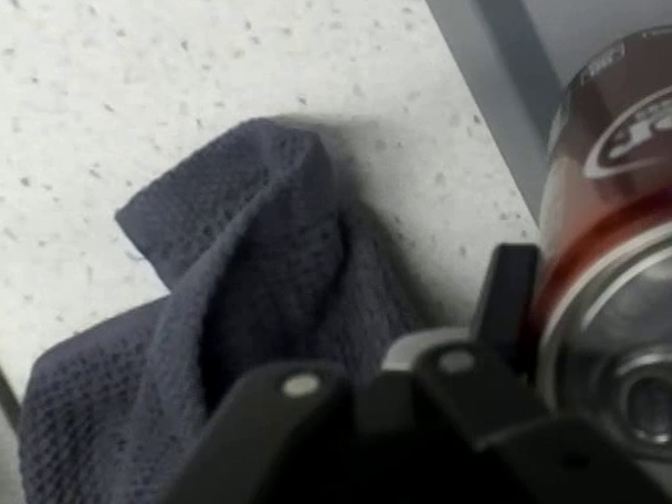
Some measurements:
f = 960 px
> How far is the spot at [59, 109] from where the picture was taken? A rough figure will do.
Around 288mm.
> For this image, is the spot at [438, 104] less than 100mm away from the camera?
No.
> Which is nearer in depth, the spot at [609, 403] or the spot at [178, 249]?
The spot at [609, 403].
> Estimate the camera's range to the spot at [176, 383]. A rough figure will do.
Around 246mm.
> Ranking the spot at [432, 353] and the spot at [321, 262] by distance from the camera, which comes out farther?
The spot at [321, 262].
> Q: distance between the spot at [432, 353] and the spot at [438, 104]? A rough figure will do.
Around 149mm.
